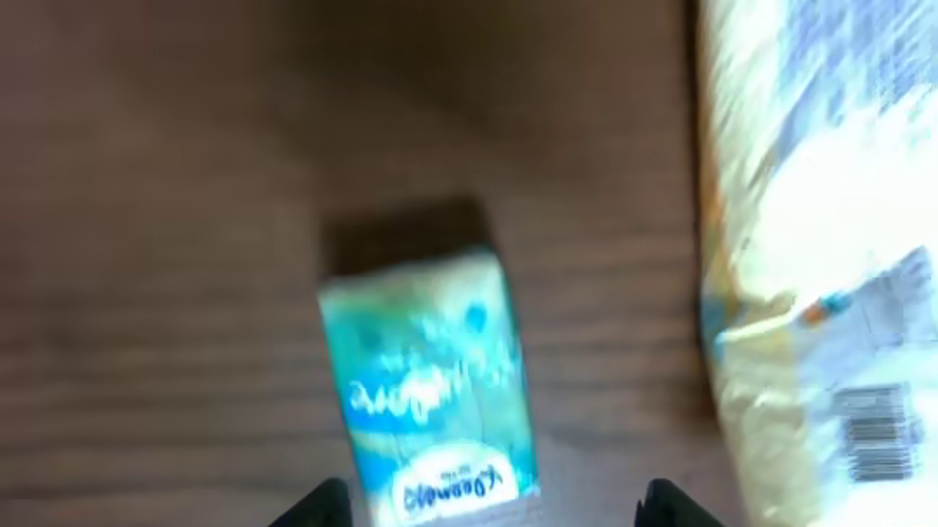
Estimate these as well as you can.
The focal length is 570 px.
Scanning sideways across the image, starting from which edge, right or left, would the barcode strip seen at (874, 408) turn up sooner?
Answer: right
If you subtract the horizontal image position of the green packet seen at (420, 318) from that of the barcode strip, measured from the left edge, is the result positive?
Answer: yes
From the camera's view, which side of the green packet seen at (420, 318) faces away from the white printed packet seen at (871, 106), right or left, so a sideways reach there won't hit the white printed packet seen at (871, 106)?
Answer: left
